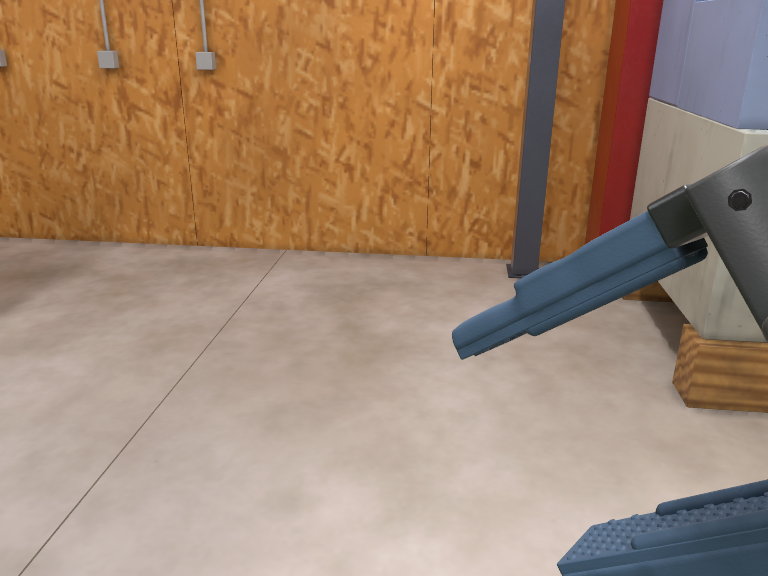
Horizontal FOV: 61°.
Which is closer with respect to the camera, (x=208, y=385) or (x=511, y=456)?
(x=511, y=456)

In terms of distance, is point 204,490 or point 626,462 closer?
point 204,490

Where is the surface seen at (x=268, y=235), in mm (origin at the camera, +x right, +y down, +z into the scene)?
(-619, -281, 3463)

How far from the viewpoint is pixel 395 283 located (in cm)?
303.3

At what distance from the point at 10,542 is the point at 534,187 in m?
2.377

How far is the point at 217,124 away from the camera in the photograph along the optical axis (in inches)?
128.94

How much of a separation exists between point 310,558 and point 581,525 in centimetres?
64.8

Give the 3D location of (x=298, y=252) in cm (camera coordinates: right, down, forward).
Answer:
(-45.6, -18.9, 344.6)

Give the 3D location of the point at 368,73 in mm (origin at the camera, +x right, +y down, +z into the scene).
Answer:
(-74, -1029, 3099)

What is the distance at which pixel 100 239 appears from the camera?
3588 mm

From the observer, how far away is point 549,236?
129.41 inches

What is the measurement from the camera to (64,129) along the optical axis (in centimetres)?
337.9

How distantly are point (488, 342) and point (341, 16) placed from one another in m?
3.108

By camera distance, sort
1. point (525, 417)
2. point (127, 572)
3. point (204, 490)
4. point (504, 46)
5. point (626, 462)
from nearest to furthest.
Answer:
1. point (127, 572)
2. point (204, 490)
3. point (626, 462)
4. point (525, 417)
5. point (504, 46)

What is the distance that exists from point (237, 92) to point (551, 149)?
61.73 inches

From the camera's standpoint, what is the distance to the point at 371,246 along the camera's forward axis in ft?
11.214

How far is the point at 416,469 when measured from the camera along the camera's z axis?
1.745 meters

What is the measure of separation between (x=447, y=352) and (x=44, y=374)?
140.7cm

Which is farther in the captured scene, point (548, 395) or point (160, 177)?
point (160, 177)

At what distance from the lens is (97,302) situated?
279.6 cm

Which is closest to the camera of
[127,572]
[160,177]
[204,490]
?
[127,572]

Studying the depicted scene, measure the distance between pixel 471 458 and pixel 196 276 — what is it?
181.5 centimetres

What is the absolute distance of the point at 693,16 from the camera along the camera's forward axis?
87.16 inches
